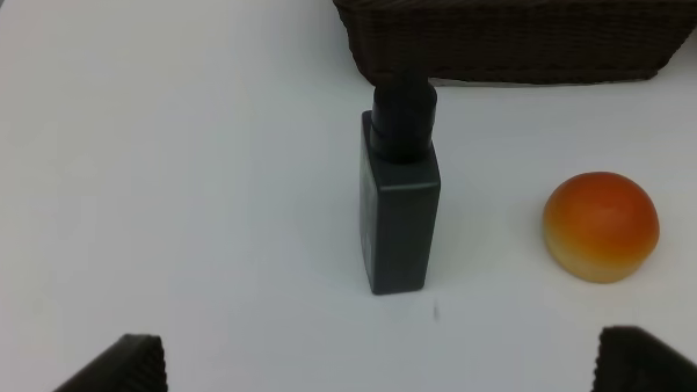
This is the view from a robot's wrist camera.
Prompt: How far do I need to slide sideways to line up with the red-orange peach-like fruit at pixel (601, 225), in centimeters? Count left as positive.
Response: -14.0

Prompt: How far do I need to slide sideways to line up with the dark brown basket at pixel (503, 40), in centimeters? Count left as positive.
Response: -10.0

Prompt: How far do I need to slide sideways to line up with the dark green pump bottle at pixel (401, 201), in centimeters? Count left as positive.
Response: -1.9

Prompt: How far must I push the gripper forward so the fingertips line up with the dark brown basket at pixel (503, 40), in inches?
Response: 15.4

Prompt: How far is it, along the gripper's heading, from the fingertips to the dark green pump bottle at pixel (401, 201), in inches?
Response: 8.8

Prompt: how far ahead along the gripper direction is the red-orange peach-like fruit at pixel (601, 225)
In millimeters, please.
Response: 270

